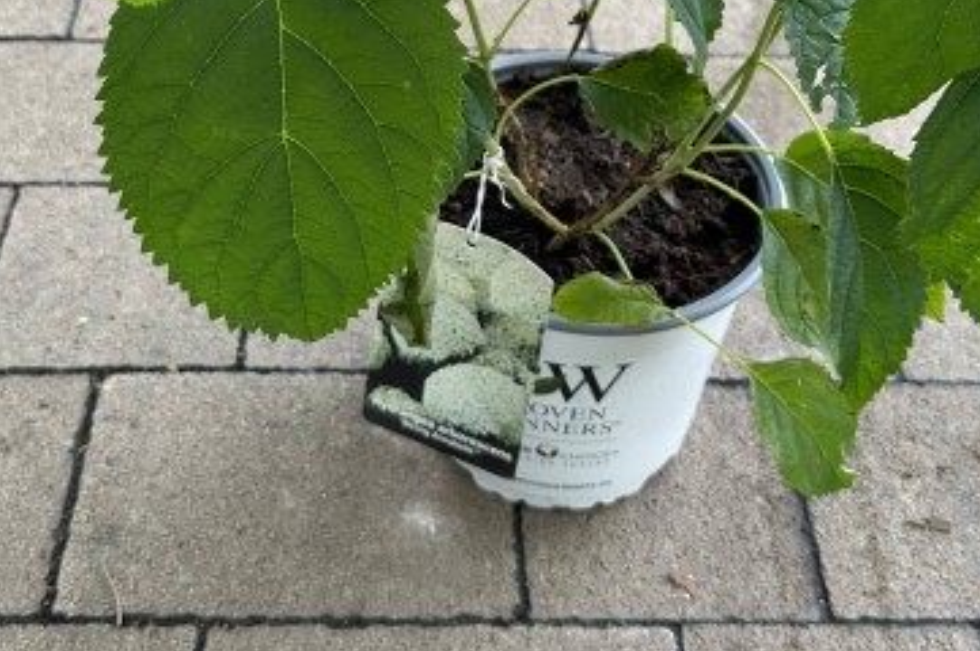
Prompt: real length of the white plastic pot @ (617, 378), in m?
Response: ~0.208 metres

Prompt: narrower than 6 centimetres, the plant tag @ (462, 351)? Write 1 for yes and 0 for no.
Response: 0

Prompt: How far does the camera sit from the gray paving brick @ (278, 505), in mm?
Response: ~1219 millimetres

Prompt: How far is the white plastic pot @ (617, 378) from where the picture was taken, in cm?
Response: ~111.6 centimetres

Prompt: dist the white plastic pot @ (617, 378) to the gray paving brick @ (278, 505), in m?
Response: ~0.218 metres

